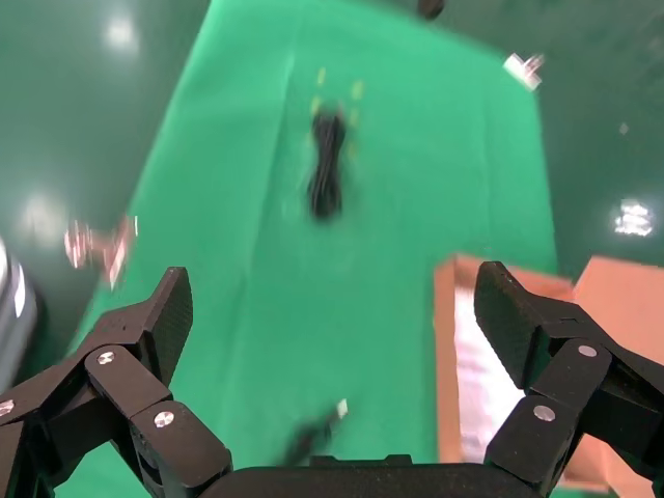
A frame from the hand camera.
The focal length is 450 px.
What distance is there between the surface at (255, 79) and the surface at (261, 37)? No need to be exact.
A string stretched from the surface at (255, 79) to the surface at (261, 37) would measure 7cm.

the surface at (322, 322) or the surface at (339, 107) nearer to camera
In the depth comparison of the surface at (322, 322) and the surface at (339, 107), the closer one is the surface at (322, 322).

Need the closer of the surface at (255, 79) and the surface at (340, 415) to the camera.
Of the surface at (255, 79) and the surface at (340, 415), the shallower in depth is the surface at (340, 415).

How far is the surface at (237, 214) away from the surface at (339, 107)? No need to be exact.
From the surface at (237, 214) to the surface at (339, 107) it is 22cm.

